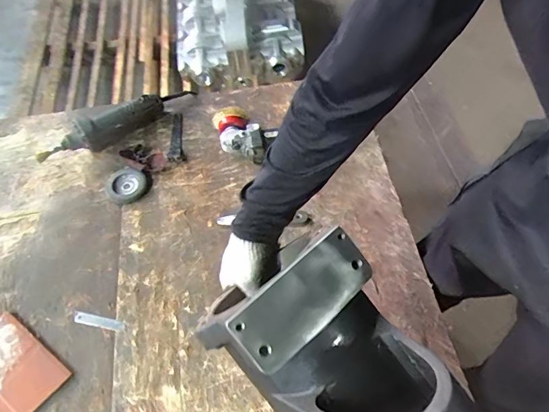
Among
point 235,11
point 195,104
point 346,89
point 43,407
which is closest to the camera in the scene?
point 346,89

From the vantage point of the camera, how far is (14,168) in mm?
968

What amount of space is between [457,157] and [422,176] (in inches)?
15.50

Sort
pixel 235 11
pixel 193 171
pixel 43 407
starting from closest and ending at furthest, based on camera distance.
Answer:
pixel 43 407 < pixel 193 171 < pixel 235 11

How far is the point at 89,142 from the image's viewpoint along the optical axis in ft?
3.064

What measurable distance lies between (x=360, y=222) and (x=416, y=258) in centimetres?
12.4

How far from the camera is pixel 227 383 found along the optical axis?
0.663 meters

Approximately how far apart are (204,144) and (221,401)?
0.551 meters

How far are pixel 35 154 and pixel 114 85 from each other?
0.747 metres

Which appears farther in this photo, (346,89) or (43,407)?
(43,407)

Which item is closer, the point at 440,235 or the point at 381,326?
the point at 381,326

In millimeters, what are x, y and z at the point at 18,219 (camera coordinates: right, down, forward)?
(-557, 29, 866)

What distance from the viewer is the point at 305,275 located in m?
0.411

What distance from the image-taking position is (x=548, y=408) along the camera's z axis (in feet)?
1.894

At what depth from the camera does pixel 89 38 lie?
1.934 metres

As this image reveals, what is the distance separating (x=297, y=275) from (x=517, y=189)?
35.2cm

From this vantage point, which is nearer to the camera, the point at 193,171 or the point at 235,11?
the point at 193,171

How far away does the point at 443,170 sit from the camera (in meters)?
1.424

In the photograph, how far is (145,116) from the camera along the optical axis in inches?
37.82

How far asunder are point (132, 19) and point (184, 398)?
1713 millimetres

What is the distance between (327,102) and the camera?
1.357ft

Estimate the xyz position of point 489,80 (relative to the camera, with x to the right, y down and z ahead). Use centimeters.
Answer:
(81.0, -47.2, 158.3)

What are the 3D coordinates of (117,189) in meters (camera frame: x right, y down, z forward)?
(-0.342, -0.036, 0.876)
